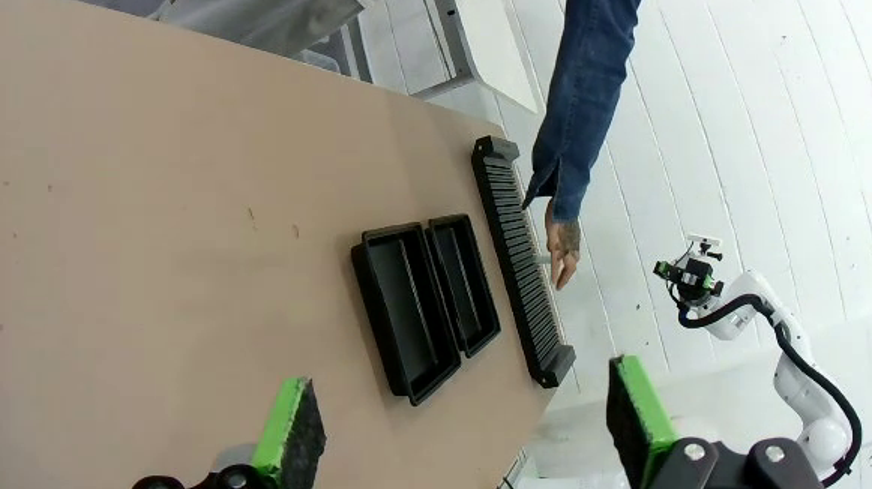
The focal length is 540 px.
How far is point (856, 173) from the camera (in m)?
1.665
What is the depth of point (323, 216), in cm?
53.4
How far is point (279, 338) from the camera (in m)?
0.428
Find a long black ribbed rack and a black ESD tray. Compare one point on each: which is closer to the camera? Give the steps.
Long black ribbed rack: pixel (548, 357), depth ≈ 100.8 cm
Black ESD tray: pixel (392, 260), depth ≈ 63.6 cm
Compare the depths: 63.6 < 100.8
Answer: black ESD tray
